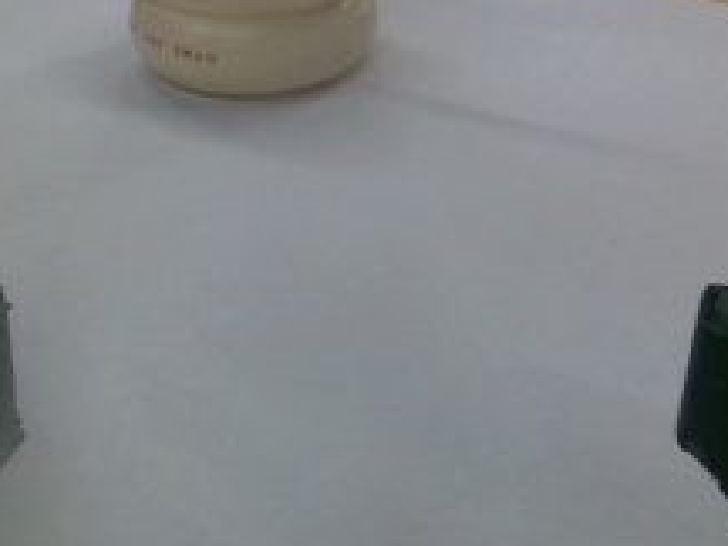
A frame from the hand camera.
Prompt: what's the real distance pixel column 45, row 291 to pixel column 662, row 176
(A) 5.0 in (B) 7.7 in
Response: (B) 7.7 in

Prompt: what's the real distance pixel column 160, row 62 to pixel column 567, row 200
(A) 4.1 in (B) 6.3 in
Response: (B) 6.3 in

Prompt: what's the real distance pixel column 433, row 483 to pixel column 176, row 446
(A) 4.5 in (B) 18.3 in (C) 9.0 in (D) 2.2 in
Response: (D) 2.2 in

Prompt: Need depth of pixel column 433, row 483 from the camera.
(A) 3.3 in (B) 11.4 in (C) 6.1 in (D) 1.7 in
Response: (C) 6.1 in

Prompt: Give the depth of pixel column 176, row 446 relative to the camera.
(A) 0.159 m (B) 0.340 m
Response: (A) 0.159 m

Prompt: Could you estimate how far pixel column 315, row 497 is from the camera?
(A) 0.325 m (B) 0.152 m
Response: (B) 0.152 m

